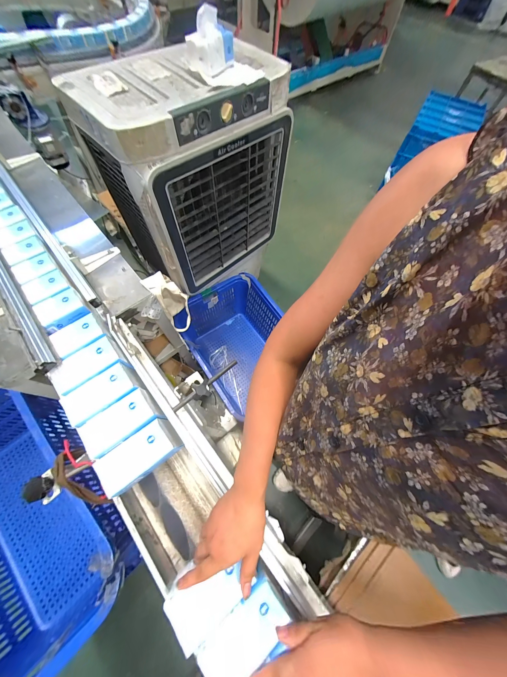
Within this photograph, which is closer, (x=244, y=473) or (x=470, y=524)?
(x=470, y=524)

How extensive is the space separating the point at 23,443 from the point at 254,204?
1.432 meters

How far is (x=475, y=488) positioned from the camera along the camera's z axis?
0.161m

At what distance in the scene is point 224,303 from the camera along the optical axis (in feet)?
4.623

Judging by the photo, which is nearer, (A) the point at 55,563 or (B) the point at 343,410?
(B) the point at 343,410

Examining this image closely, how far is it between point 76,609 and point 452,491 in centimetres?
119.9

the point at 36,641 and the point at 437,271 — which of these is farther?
the point at 36,641

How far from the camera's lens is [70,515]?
0.817 m

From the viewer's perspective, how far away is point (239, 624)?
311mm

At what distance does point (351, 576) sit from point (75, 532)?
958mm

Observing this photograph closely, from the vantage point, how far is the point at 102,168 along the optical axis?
0.772 metres

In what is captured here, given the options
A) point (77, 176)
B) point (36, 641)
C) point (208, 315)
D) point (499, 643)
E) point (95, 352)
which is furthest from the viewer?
point (77, 176)

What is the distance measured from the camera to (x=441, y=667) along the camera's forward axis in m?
0.239

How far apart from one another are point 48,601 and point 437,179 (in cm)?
140.7

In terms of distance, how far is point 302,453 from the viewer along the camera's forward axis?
1.065 feet

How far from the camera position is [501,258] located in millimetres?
140

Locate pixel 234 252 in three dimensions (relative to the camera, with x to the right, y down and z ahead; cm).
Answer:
(-10.4, -46.3, 119.9)

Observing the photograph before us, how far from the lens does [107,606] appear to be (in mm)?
476

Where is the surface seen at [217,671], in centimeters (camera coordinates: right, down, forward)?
(-4.7, 43.7, 29.2)

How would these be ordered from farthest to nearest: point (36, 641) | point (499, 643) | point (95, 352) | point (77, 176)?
point (77, 176), point (36, 641), point (95, 352), point (499, 643)

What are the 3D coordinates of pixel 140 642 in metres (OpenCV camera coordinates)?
(-0.501, 1.345, 0.985)

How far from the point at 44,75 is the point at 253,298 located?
1.402 metres

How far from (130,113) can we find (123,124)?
0.054 m
